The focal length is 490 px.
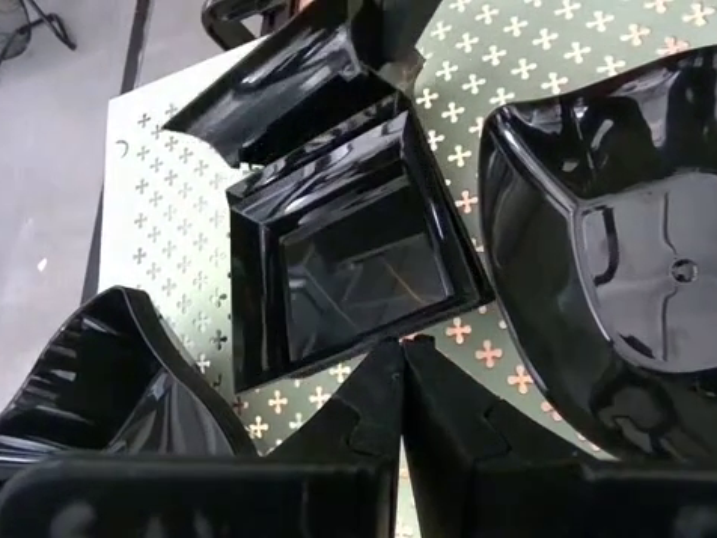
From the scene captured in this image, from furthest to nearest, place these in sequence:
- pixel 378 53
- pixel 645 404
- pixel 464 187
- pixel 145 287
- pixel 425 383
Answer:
pixel 145 287 → pixel 464 187 → pixel 378 53 → pixel 645 404 → pixel 425 383

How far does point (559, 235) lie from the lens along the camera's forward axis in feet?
0.420

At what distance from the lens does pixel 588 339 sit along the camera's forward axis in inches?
4.62

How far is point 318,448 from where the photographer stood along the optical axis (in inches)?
2.36

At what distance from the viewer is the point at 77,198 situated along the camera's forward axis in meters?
1.825

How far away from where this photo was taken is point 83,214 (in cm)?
179.5

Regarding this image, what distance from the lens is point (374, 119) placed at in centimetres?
15.1

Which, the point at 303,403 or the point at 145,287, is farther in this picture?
the point at 145,287

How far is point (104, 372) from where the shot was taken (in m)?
0.166

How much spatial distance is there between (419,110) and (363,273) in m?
0.067

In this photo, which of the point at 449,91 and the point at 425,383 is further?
the point at 449,91

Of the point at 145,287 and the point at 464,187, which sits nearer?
the point at 464,187

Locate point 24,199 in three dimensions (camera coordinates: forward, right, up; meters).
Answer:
(1.948, -1.350, 0.280)

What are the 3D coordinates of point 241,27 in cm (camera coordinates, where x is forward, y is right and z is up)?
(41.1, -9.9, 20.4)

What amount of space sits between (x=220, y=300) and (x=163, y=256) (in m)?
0.037

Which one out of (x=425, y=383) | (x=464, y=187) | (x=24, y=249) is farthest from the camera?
(x=24, y=249)

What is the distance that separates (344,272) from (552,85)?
0.294 feet

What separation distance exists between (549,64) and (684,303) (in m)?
0.087

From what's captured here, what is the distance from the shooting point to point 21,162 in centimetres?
200.2

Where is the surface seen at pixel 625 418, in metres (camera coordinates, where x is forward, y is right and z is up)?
(0.111, 0.061, -0.034)

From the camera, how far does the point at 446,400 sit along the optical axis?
76 millimetres

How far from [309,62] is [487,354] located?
0.097 metres

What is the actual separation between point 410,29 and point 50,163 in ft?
7.244
